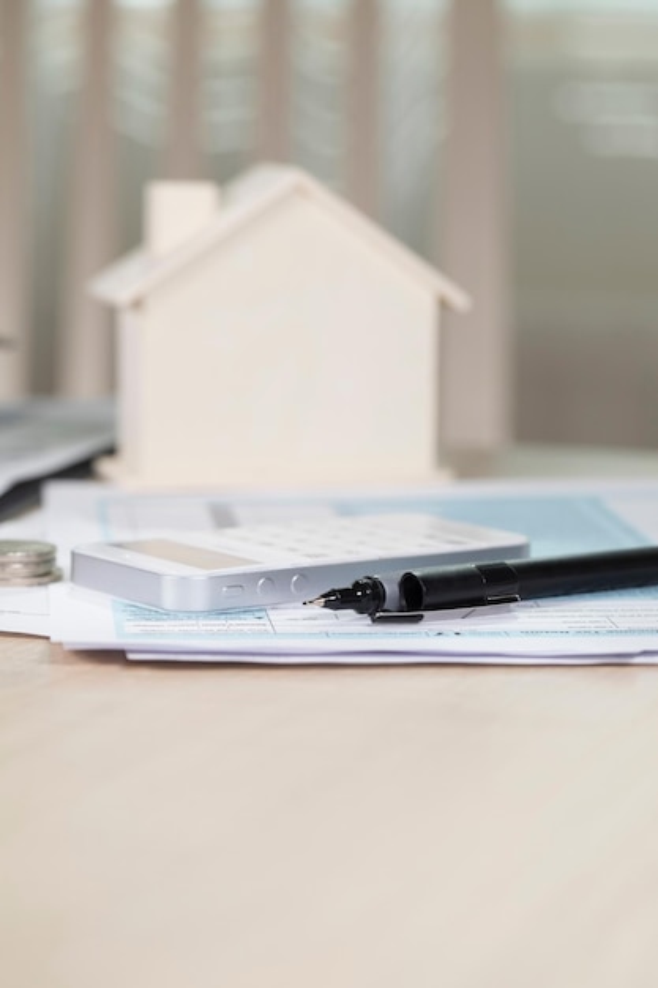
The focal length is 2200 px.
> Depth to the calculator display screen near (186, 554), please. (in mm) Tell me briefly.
About 543 mm from the camera.
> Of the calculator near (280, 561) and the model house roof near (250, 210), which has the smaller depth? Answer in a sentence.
Pretty sure it's the calculator.
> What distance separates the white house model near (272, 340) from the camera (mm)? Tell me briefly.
Approximately 750 mm.
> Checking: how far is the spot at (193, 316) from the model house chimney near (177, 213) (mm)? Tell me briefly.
~59 mm
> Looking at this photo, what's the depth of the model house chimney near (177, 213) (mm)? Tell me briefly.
781 mm or so.
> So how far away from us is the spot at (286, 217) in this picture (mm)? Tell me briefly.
About 748 mm.
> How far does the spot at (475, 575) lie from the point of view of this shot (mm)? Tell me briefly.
527 mm from the camera.
